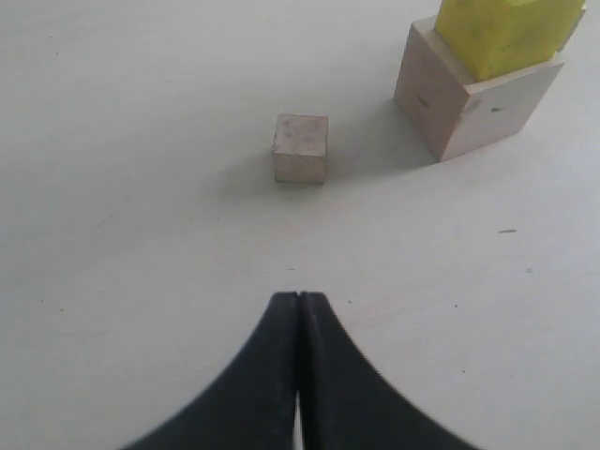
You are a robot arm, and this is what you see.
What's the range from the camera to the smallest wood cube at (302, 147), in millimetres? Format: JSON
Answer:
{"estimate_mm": 343}
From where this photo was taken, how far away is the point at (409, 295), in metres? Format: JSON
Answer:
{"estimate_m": 0.325}
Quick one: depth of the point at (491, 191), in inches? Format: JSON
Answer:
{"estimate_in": 14.4}
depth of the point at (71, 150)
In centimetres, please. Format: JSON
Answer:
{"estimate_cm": 39.3}
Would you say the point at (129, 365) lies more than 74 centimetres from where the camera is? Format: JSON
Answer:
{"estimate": false}
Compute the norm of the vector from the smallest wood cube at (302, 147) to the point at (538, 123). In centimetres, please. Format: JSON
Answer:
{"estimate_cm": 21.2}
